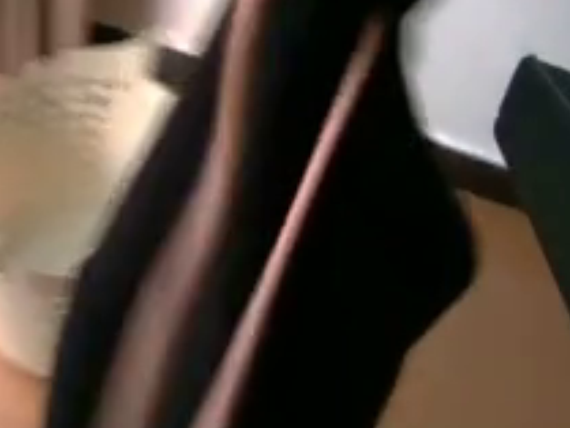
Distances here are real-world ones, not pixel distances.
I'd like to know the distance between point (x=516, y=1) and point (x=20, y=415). 0.97 m
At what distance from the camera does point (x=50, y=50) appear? 1.33 m
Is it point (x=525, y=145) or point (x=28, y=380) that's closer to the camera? point (x=525, y=145)
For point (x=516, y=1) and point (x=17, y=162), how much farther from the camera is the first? 0.19 m
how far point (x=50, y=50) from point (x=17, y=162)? 0.23 m
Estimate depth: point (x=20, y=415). 1.27 m
